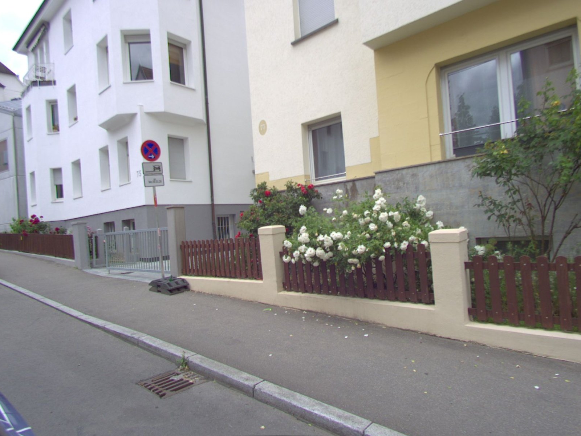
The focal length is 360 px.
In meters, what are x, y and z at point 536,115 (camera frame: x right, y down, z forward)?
(3.63, -1.47, 5.42)

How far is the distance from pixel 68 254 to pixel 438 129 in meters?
11.5

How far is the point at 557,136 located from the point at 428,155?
201 cm

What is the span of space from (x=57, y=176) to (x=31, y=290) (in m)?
11.5

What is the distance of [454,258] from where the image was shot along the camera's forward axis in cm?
382

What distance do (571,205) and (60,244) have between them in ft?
44.6

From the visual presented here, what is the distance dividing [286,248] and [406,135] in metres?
2.80

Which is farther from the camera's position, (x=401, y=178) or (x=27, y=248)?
(x=27, y=248)

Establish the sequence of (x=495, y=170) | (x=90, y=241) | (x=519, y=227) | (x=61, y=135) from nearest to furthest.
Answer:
(x=495, y=170), (x=519, y=227), (x=90, y=241), (x=61, y=135)

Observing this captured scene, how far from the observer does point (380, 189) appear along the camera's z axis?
642cm

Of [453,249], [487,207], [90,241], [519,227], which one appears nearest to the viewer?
[453,249]

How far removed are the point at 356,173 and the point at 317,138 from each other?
168 cm

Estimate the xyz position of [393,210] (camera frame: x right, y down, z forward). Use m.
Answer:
(1.43, -0.10, 5.06)

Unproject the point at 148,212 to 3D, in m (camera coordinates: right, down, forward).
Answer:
(-4.71, -0.17, 11.89)

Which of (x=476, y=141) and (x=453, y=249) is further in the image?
(x=476, y=141)

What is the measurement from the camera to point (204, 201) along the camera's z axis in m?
13.6

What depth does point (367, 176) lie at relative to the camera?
714 centimetres

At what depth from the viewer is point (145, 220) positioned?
11.8m

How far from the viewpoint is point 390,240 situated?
4283mm

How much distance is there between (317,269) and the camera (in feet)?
25.1

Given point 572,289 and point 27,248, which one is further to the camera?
point 27,248

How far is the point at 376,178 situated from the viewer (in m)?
7.04

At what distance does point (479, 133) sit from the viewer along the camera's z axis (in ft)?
19.4
